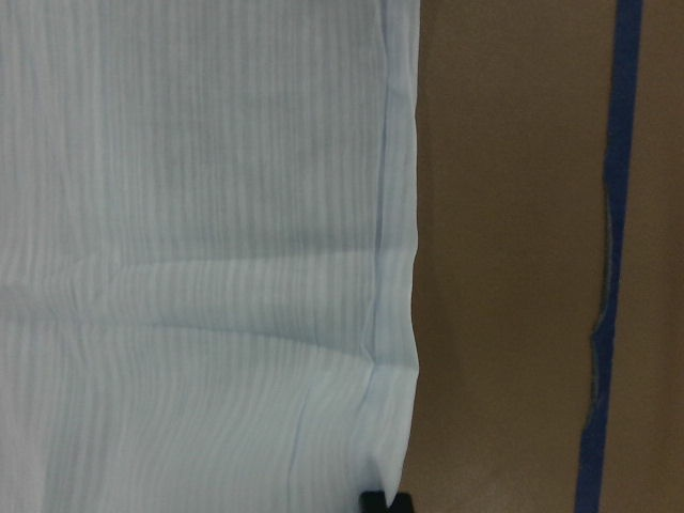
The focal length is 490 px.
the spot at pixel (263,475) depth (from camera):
19.9 cm
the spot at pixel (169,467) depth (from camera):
21.6 cm
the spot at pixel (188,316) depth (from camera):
21.3 cm
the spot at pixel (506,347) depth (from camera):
20.4 cm
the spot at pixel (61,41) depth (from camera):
20.8 cm
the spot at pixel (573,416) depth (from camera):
20.4 cm
